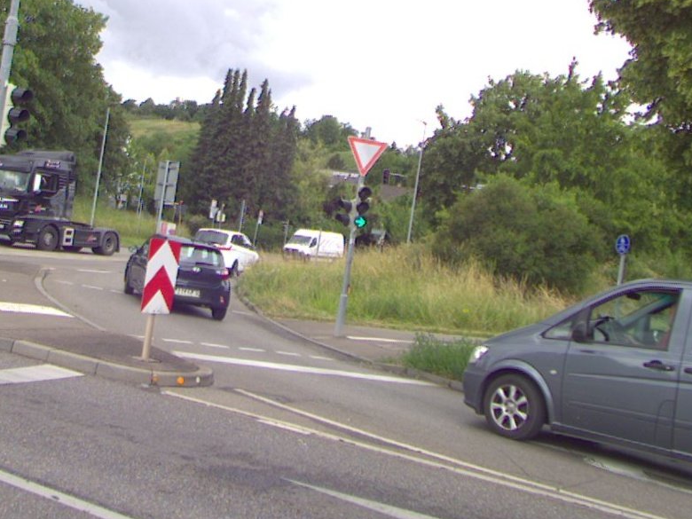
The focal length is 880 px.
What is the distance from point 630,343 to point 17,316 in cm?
766

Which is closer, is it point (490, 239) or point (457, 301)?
point (457, 301)

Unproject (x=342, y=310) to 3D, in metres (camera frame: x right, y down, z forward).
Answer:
(-0.18, 1.23, 22.69)

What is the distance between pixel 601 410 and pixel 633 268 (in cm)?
2268

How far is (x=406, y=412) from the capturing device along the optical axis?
9788 millimetres

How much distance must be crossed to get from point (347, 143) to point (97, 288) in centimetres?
644

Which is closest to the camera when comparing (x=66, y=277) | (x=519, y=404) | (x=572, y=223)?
(x=519, y=404)

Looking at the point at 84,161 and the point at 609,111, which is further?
the point at 84,161

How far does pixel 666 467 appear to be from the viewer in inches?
369

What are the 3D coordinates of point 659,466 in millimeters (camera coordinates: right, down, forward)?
(3056, 1970, 9363)

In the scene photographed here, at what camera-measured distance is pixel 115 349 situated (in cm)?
922

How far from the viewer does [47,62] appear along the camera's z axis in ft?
190

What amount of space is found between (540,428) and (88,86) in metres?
58.5

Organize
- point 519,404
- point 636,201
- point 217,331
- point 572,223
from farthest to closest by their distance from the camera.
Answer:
point 636,201
point 572,223
point 217,331
point 519,404

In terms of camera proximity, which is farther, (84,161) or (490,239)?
(84,161)

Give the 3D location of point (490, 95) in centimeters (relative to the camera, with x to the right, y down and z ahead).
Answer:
(746, -845, 4798)

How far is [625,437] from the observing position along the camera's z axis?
8.71m

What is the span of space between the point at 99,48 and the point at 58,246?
33179mm

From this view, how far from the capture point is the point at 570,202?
2896cm

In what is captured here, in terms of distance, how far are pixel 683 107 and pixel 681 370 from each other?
15.9ft

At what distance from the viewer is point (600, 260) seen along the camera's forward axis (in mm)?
28232

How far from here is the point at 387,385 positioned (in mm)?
12145

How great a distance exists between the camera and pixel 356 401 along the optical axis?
9859 mm
